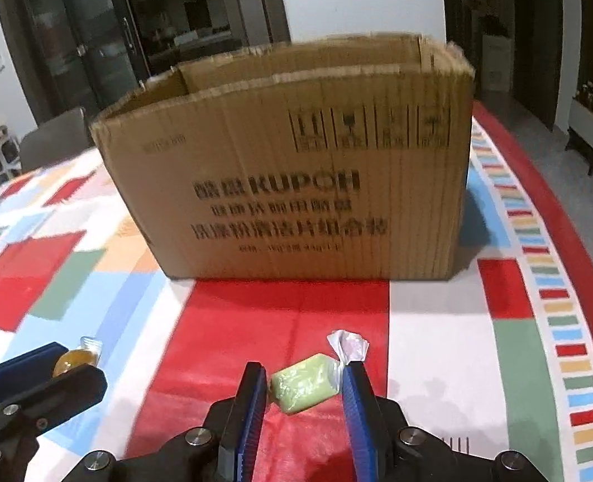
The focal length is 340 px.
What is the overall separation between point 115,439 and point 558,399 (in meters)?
0.28

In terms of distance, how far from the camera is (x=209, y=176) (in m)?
0.20

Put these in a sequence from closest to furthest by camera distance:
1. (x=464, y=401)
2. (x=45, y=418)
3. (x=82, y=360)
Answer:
(x=45, y=418)
(x=82, y=360)
(x=464, y=401)

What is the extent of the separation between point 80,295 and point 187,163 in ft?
0.69

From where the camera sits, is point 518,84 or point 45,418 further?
point 518,84

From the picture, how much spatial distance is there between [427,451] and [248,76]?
0.32 m

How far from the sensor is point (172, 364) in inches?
8.66

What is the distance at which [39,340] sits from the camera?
0.26 meters

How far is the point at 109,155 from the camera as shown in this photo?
202mm

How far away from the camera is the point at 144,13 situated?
3.01 m

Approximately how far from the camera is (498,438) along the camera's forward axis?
0.462 ft

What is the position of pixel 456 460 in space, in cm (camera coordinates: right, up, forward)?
(3.8, -5.0, 6.2)

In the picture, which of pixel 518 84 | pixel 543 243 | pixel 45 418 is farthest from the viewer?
pixel 518 84

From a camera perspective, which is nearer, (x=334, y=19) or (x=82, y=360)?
(x=82, y=360)

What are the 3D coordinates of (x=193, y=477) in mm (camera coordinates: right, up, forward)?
(-23, -51, 60)

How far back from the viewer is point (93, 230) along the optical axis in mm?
400

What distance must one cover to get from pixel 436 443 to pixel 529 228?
26.6cm

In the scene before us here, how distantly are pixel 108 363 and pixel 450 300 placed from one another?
26.2 centimetres

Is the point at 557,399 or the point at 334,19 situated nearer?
the point at 557,399

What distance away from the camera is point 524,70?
2362mm

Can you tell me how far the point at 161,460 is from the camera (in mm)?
63

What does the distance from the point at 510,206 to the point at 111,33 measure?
183.1 cm

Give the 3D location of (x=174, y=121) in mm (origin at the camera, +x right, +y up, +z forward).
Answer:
(-69, 69, 180)
